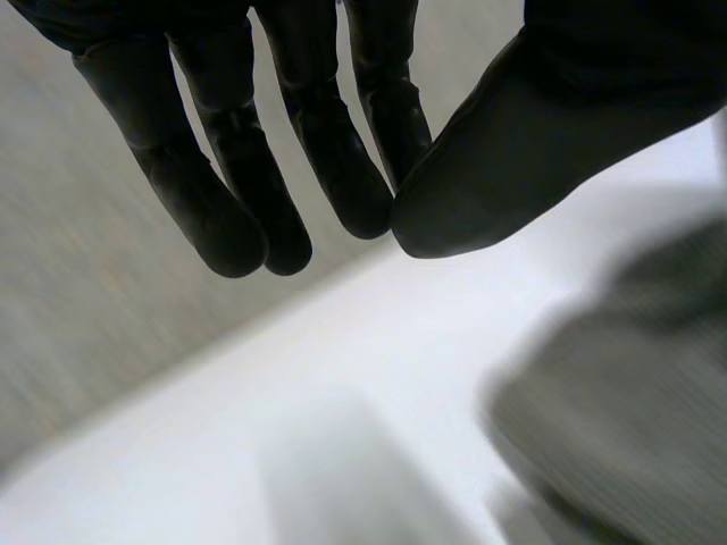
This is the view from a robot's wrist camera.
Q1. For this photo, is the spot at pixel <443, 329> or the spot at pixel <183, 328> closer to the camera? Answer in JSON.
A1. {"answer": "spot at pixel <443, 329>"}

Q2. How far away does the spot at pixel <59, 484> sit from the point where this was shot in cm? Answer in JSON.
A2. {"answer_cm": 46.7}

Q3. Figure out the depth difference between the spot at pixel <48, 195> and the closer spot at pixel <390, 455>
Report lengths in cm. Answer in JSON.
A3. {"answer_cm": 19.2}

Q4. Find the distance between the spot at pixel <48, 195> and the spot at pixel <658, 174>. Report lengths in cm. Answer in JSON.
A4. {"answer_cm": 73.9}

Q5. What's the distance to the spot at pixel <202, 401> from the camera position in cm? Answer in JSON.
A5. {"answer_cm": 50.0}

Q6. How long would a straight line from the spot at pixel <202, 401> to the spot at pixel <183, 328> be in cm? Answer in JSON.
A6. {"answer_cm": 14.6}

